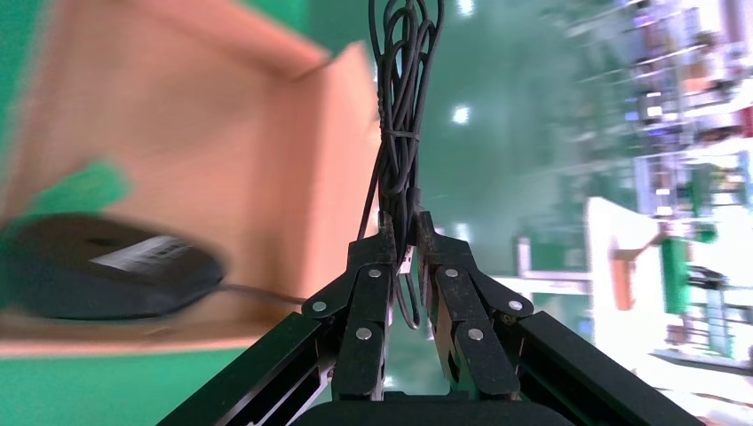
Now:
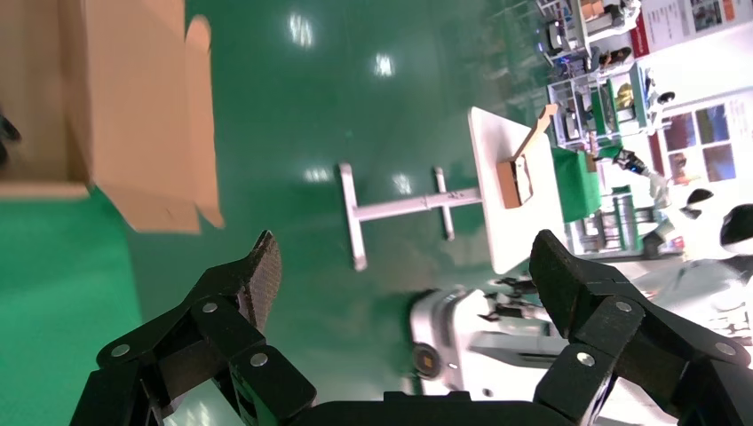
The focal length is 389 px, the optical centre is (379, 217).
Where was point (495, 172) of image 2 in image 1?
[608, 269]
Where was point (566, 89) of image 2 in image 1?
[656, 163]
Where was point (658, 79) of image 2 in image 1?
out of view
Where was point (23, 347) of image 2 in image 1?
out of view
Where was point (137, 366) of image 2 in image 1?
on the gripper
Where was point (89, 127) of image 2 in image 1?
[284, 242]
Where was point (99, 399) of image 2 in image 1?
on the gripper
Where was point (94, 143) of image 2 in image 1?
[285, 259]
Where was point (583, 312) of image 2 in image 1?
on the gripper
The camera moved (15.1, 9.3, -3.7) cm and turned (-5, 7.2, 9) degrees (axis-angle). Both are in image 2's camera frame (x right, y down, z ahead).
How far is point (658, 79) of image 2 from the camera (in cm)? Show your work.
Same point in image 1: out of view, so can't triangulate
Depth by eye ≈ 427.4 cm
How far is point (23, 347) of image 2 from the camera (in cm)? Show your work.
Same point in image 1: out of view, so can't triangulate
Depth by eye ≈ 33.8 cm
